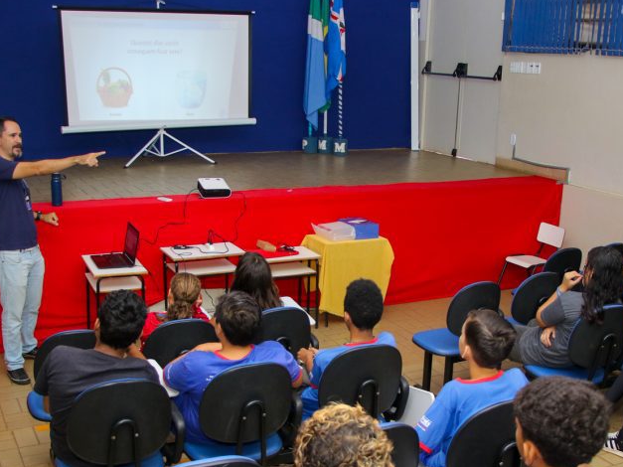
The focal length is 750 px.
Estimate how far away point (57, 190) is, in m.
5.578
